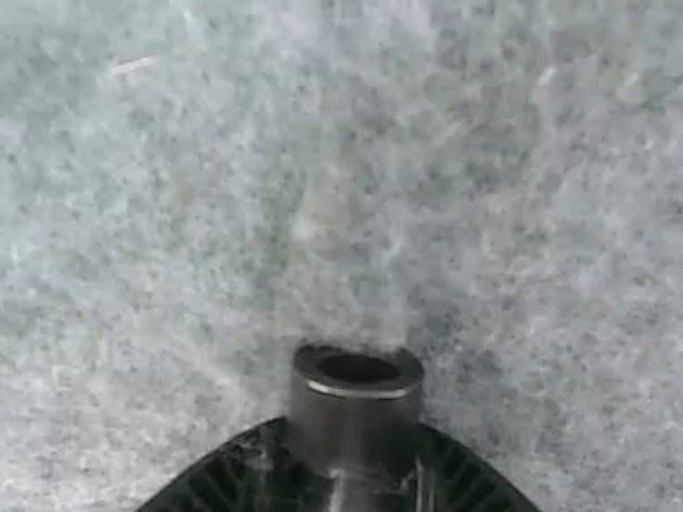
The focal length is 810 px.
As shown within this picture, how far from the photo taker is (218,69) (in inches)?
4.31

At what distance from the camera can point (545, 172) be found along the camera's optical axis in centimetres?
10.8

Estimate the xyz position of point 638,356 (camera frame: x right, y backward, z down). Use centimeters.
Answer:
(4.3, -11.4, 1.4)

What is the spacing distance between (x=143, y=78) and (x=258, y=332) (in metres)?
0.038

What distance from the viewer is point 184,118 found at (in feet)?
0.367

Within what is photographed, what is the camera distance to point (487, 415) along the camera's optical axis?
11.9 cm

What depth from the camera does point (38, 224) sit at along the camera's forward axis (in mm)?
119

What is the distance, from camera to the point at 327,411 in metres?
0.104

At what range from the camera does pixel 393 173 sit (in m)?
0.110

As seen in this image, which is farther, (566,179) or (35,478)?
(35,478)

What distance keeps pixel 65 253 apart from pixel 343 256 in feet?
0.131

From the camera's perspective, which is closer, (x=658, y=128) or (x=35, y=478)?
(x=658, y=128)

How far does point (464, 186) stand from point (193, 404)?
5.3 centimetres

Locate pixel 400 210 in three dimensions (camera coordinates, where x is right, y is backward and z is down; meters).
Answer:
(0.008, -0.112, -0.006)

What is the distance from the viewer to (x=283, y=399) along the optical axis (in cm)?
12.3

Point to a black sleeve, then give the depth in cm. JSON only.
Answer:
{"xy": [348, 500], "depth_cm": 10.6}

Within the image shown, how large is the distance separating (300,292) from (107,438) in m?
0.040
